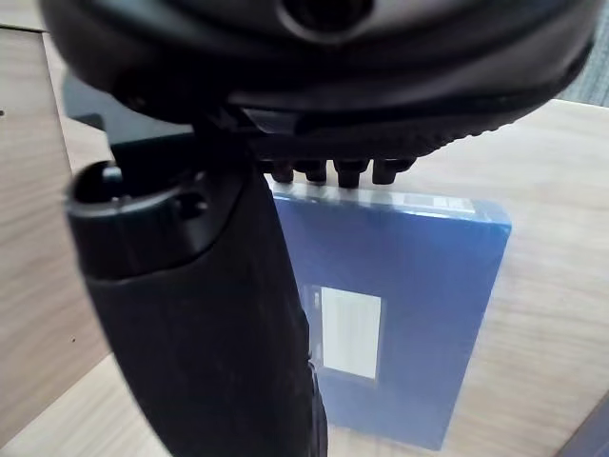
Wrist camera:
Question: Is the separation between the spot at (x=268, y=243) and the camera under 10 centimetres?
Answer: yes

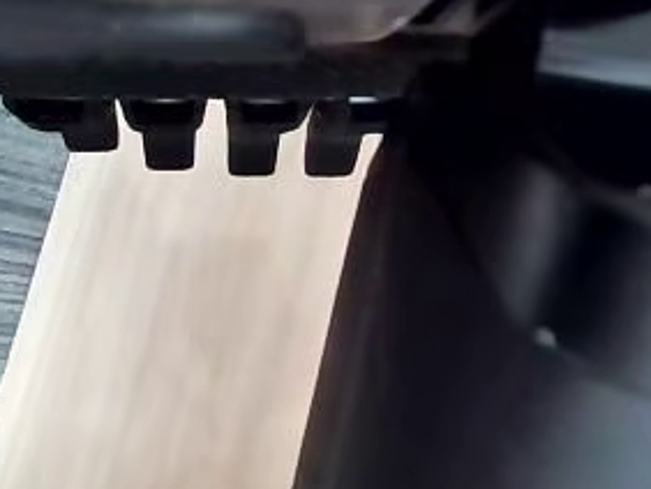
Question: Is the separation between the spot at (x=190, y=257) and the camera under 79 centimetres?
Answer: yes

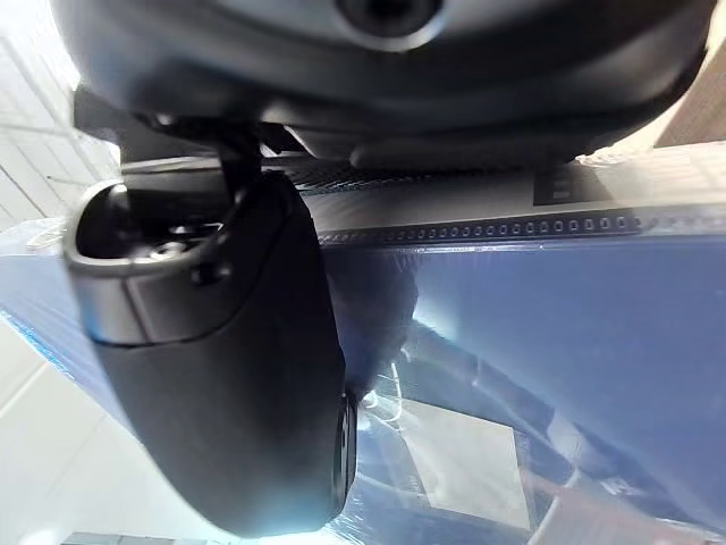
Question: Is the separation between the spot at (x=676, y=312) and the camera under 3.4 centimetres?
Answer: no

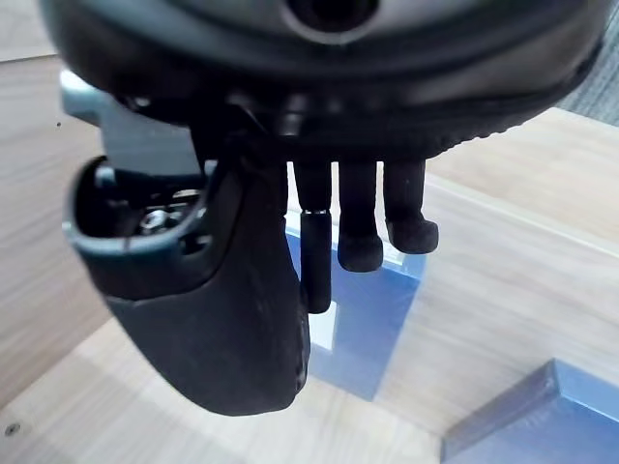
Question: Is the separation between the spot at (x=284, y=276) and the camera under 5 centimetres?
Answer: no

